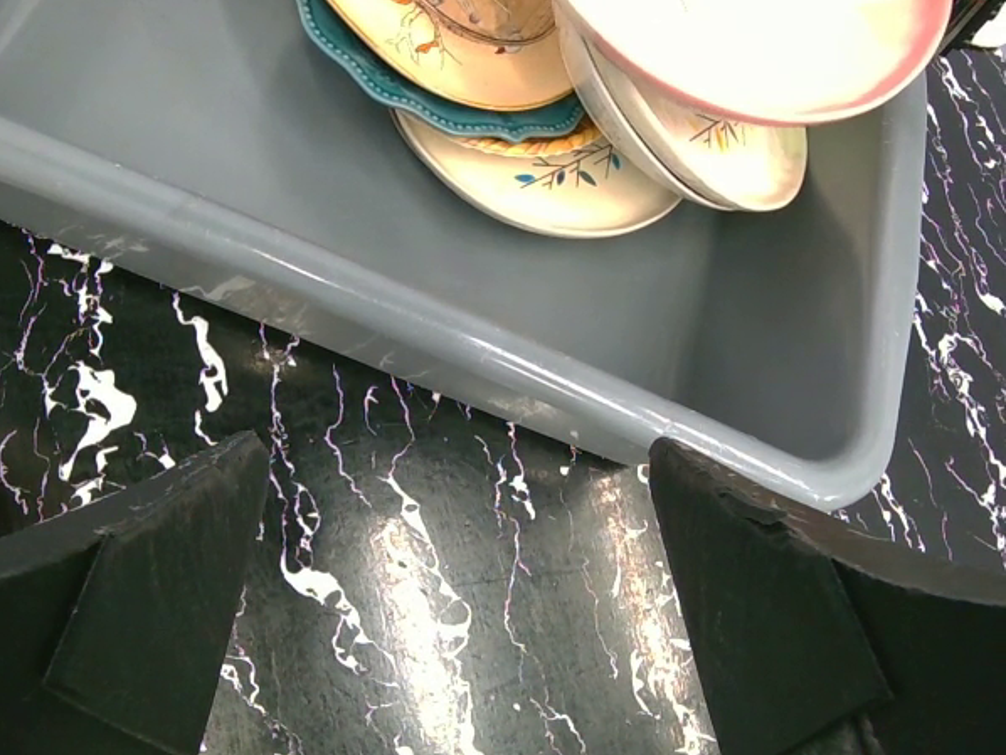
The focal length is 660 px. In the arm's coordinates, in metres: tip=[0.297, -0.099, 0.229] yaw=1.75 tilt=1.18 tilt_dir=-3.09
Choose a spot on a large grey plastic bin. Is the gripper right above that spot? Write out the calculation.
Large grey plastic bin: at (140, 108)
Where the gripper would land: (337, 512)
Offset right in the picture: about -0.129 m
Offset up in the picture: about 0.221 m
Picture right, in the arm's axes = (cos(yaw), sin(yaw)) = (cos(1.75), sin(1.75)) = (-0.178, 0.984)
Picture up, in the arm's axes = (-sin(yaw), cos(yaw)) = (-0.984, -0.178)
Move = offset right * picture right + offset up * picture up = -0.129 * (-0.178, 0.984) + 0.221 * (-0.984, -0.178) = (-0.195, -0.166) m
Target = tip + move = (0.297, -0.099) + (-0.195, -0.166) = (0.102, -0.265) m
Length of the move = sqrt((-0.195)^2 + (-0.166)^2) = 0.256 m
Lined up (within 0.02 m)? 0.256 >= 0.02, so no
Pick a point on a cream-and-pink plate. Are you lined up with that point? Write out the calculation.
Cream-and-pink plate: at (761, 37)
Where the gripper would land: (337, 512)
Offset right in the picture: about 0.150 m
Offset up in the picture: about 0.199 m
Picture right, in the arm's axes = (cos(yaw), sin(yaw)) = (cos(1.75), sin(1.75)) = (-0.178, 0.984)
Picture up, in the arm's axes = (-sin(yaw), cos(yaw)) = (-0.984, -0.178)
Move = offset right * picture right + offset up * picture up = 0.150 * (-0.178, 0.984) + 0.199 * (-0.984, -0.178) = (-0.223, 0.112) m
Target = tip + move = (0.297, -0.099) + (-0.223, 0.112) = (0.074, 0.013) m
Length of the move = sqrt((-0.223)^2 + 0.112^2) = 0.250 m
Lined up (within 0.02 m)? 0.250 >= 0.02, so no
